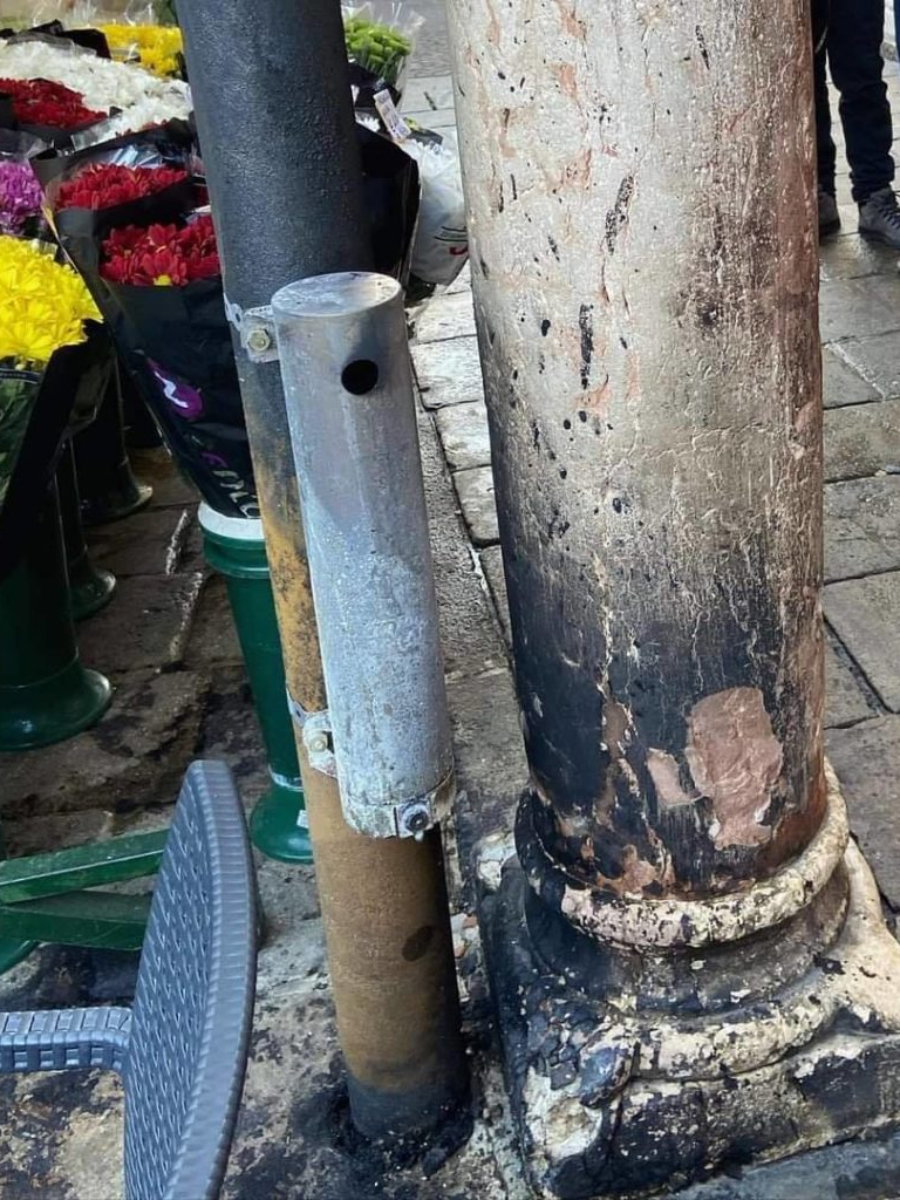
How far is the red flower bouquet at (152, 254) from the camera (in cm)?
200.8
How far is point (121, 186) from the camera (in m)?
2.15
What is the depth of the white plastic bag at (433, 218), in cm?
232.0
